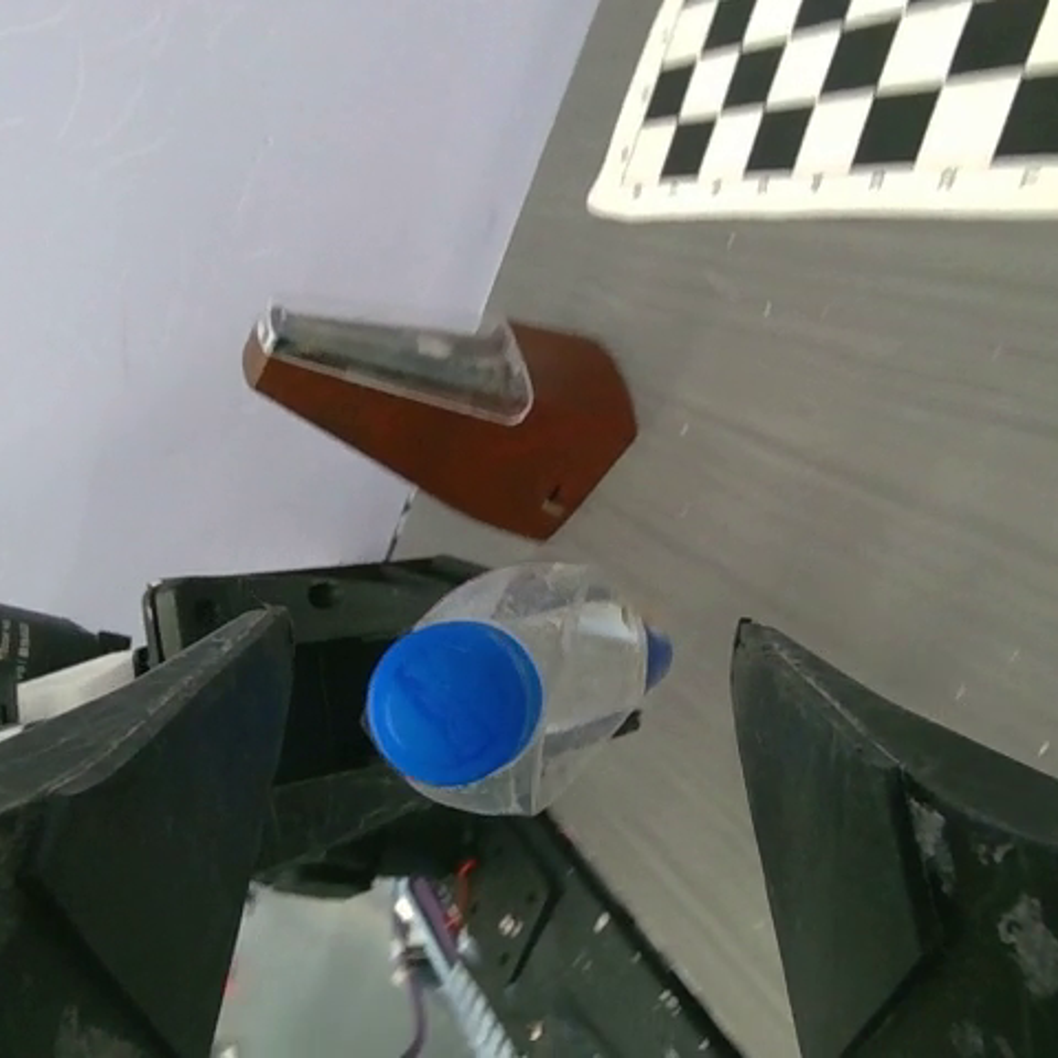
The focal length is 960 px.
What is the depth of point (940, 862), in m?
0.07
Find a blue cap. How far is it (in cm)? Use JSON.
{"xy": [459, 695], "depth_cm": 16.9}
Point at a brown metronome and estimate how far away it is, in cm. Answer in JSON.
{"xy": [490, 413], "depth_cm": 49.8}
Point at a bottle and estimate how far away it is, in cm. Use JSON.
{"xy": [516, 677], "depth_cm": 17.1}
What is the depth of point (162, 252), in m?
0.67
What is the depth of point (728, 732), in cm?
42.9
